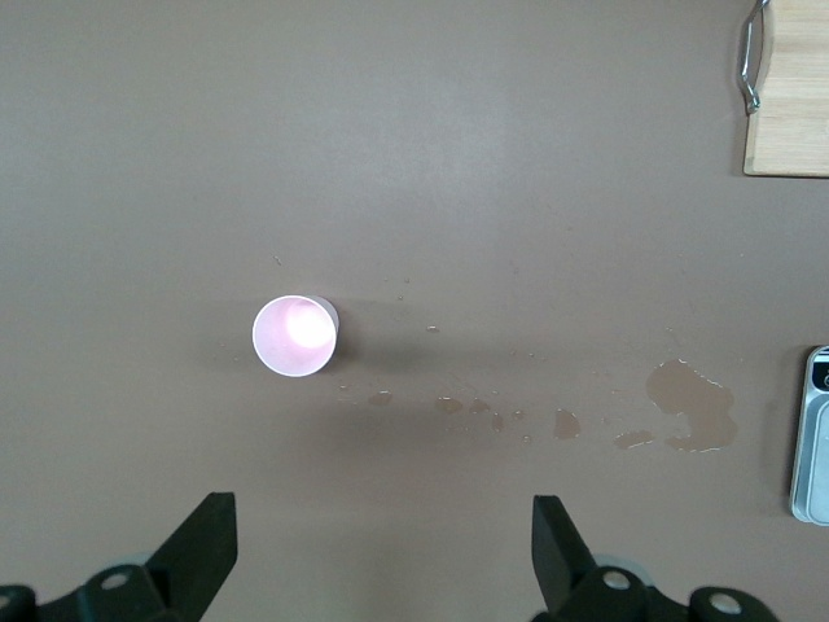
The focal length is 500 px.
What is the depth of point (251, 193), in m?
0.516
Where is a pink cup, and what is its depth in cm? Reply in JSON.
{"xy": [294, 327], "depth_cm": 52.9}
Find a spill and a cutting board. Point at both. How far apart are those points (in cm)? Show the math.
Spill: at (680, 389), depth ≈ 55.1 cm
Cutting board: at (786, 143), depth ≈ 50.4 cm
Offset across the image ≈ 26.9 cm
Depth offset = 55.1 − 50.4 = 4.7 cm
Distance = √(offset across the image² + depth offset²) = √(26.9² + 4.7²) = 27.3 cm
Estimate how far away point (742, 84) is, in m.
0.498
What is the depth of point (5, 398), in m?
0.550
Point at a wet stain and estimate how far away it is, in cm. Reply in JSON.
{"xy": [631, 439], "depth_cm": 56.1}
